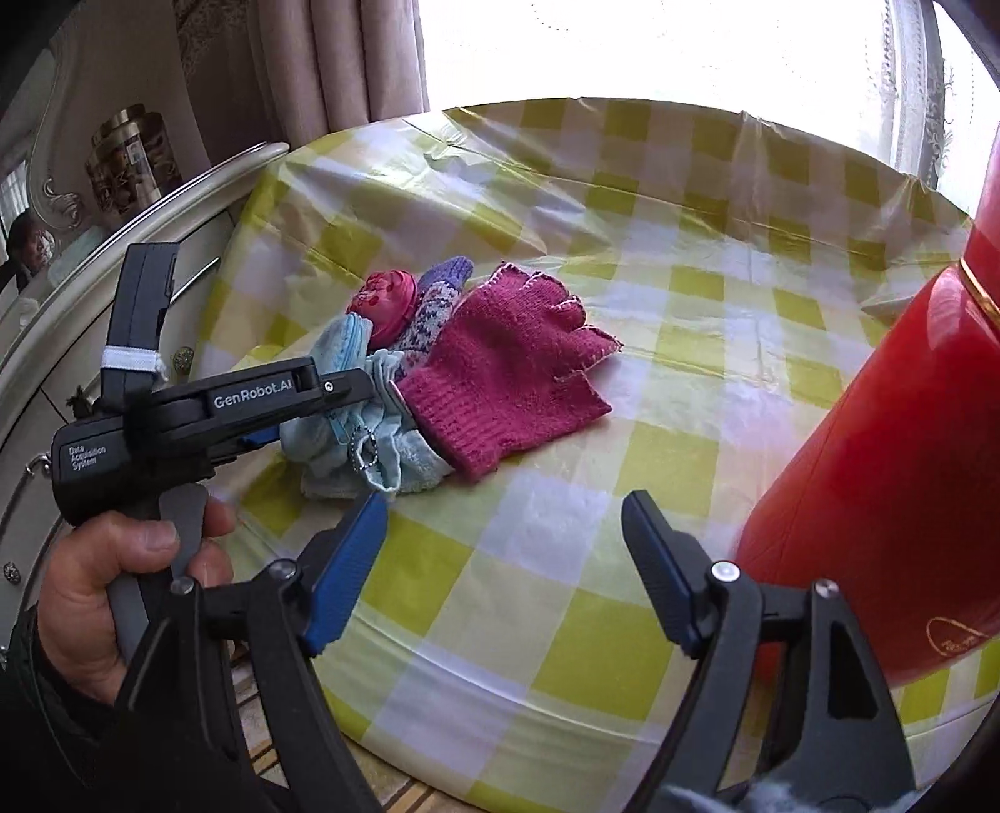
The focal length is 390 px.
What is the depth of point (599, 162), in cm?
40.9
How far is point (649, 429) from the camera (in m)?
0.227
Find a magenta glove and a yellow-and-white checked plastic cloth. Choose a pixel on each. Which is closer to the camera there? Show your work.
Magenta glove: at (501, 385), depth ≈ 24.2 cm
Yellow-and-white checked plastic cloth: at (505, 661), depth ≈ 14.6 cm
Depths: 14.6 < 24.2
Closer to the camera: yellow-and-white checked plastic cloth
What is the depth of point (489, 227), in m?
0.376
